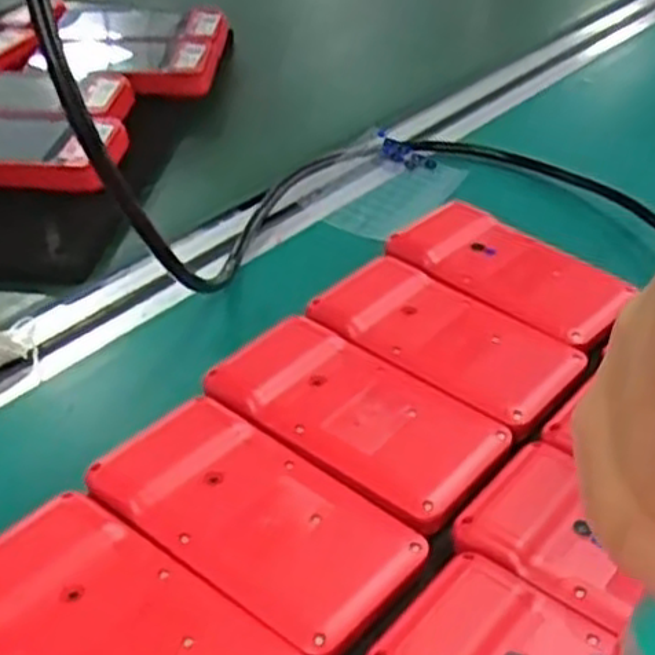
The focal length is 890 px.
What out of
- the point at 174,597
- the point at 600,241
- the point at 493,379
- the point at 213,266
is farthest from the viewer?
the point at 600,241

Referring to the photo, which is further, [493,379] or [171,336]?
[171,336]

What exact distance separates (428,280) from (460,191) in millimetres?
151

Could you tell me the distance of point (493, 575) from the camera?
0.951 ft

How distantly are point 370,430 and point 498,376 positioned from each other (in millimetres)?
65

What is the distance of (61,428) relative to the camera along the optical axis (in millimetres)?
396

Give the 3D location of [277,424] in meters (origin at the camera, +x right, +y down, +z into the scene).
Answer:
(-0.019, 0.039, 0.355)

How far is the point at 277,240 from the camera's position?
515 mm

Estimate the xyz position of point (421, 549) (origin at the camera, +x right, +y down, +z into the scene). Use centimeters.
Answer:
(3.3, 7.8, 30.4)

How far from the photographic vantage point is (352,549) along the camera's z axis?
30.5 centimetres

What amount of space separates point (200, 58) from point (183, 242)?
18.9 cm

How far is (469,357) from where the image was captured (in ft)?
1.27

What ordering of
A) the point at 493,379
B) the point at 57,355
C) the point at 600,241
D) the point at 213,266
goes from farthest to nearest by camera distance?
the point at 600,241 → the point at 213,266 → the point at 57,355 → the point at 493,379

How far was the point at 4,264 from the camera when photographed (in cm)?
48.7

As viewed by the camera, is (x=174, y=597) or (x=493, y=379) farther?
(x=493, y=379)

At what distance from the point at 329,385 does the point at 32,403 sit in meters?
0.14

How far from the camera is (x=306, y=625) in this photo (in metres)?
0.28

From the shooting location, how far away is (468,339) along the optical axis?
0.40m

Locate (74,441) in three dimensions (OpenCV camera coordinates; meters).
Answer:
(-0.108, 0.050, 0.394)

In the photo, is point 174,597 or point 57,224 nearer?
point 174,597

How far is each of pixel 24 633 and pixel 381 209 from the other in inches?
13.10

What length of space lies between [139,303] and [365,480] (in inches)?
6.66

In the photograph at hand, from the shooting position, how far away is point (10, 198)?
52.6 centimetres
